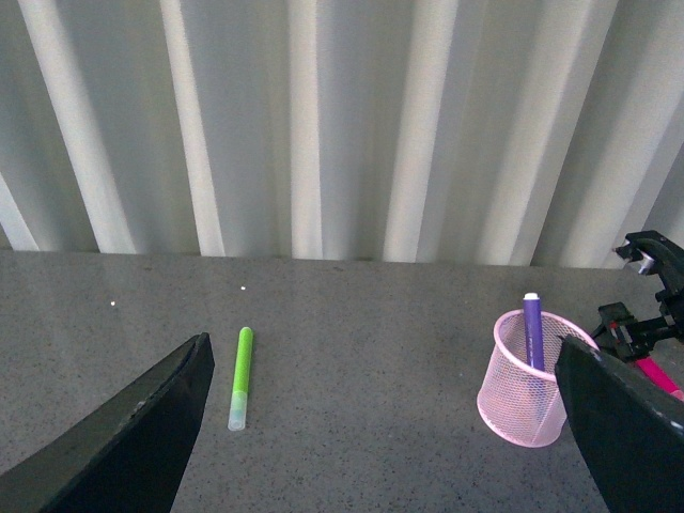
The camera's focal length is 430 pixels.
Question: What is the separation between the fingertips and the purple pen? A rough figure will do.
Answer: 34 cm from the fingertips.

